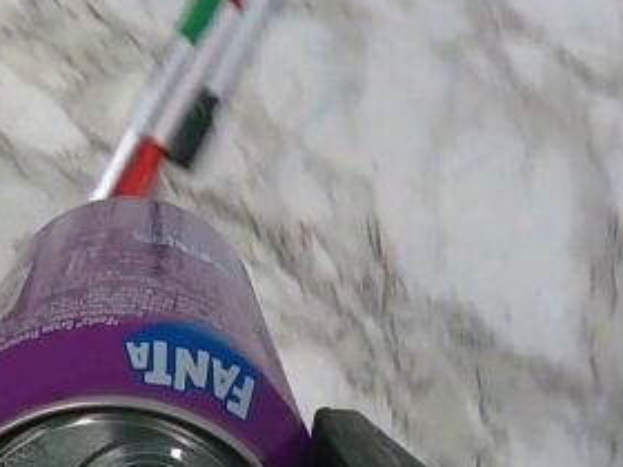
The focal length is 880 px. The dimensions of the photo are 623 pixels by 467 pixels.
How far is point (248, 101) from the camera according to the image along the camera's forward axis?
38.9 cm

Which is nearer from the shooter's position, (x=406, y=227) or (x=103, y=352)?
(x=103, y=352)

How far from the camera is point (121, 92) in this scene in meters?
0.383

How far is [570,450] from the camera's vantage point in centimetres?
39.1

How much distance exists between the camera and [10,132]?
1.231ft

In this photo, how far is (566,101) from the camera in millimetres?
406

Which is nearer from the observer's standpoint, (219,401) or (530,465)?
(219,401)

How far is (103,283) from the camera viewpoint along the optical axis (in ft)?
0.460

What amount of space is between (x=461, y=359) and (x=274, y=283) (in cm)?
8.7

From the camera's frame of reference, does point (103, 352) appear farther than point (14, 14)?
No

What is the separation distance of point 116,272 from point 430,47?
0.927 feet

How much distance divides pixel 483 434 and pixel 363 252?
0.094m

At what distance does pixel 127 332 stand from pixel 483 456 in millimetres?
292

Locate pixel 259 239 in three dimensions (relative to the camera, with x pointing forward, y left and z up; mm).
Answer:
(384, 23, -3)

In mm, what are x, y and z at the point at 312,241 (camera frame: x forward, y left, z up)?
(387, 0, -4)

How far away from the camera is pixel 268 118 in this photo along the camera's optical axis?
390 mm

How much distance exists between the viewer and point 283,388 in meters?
0.137

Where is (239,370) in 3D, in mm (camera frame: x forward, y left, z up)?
(128, 11, -20)

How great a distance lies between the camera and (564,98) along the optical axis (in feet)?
1.332

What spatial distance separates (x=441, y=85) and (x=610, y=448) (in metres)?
0.172

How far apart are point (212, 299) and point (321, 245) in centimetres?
24.0
